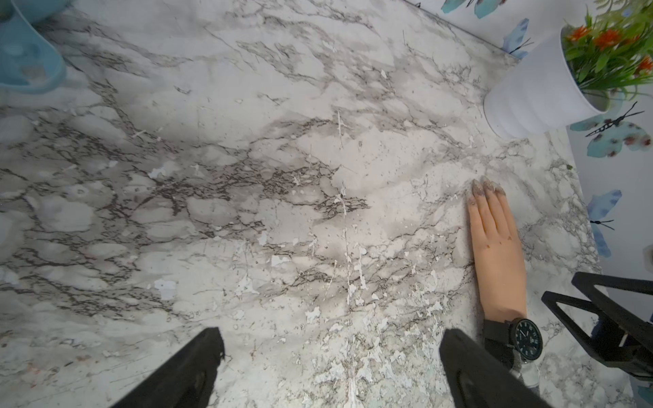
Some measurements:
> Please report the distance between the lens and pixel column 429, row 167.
0.328 metres
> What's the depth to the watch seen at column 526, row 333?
0.263 metres
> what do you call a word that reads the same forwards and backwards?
it's called a palindrome.
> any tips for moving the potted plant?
grip the white pot gently by its sides and keep it upright, without squeezing the leaves or flowers.
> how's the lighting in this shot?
a bit dim and soft
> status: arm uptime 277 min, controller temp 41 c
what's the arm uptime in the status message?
277 min
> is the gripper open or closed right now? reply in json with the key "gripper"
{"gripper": "open"}
